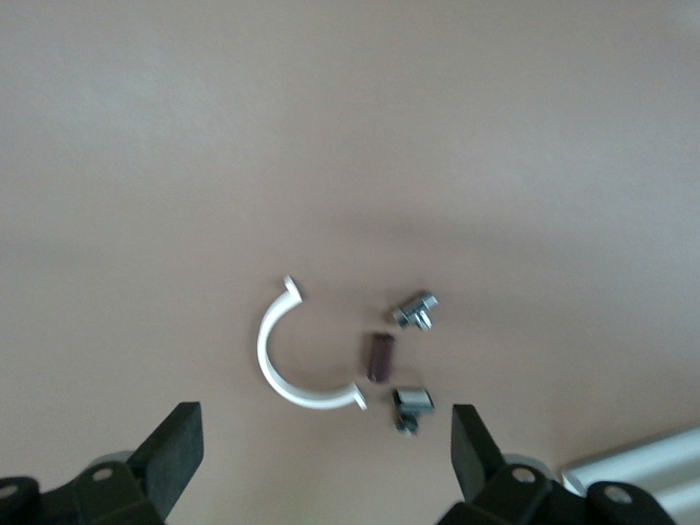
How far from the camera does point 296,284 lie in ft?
1.75

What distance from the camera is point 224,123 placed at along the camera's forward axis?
1.562 ft

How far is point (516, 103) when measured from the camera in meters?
0.51

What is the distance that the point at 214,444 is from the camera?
571 mm

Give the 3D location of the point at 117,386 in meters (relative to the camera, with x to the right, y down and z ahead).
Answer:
(-0.299, 0.152, 0.534)

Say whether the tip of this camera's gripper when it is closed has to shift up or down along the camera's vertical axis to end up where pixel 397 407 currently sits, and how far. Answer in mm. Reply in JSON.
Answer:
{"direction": "down", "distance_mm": 126}

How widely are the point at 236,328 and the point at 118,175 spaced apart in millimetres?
224

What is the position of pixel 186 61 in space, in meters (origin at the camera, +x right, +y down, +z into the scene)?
(-0.181, -0.223, 0.456)

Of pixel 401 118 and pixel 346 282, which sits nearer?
pixel 401 118

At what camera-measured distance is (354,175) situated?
1.673 ft

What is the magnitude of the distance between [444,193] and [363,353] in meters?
0.23

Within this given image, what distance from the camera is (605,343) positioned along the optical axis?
61.6 cm

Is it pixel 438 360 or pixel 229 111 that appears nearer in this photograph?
pixel 229 111

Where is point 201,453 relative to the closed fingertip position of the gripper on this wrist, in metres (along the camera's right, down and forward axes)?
(-0.047, 0.008, -0.005)

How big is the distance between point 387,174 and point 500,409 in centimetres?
38.0

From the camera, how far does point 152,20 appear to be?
44.2cm

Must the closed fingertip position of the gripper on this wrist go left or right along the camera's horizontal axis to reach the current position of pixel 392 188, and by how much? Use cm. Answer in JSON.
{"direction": "right", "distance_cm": 5.8}

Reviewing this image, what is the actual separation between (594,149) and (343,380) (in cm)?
44.5

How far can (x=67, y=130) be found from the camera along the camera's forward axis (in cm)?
45.7

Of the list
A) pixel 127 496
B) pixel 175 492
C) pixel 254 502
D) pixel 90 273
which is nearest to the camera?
pixel 127 496

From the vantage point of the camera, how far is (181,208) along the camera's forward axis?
492 millimetres

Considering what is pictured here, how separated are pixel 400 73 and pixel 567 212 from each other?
0.28 metres

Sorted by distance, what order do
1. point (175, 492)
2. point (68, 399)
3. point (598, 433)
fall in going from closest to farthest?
point (175, 492), point (68, 399), point (598, 433)

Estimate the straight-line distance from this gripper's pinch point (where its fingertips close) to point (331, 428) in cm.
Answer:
45.5

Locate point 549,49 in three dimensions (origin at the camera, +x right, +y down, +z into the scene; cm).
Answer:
(23.5, -26.1, 50.4)

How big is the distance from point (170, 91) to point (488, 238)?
0.42 m

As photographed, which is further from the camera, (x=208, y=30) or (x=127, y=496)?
(x=208, y=30)
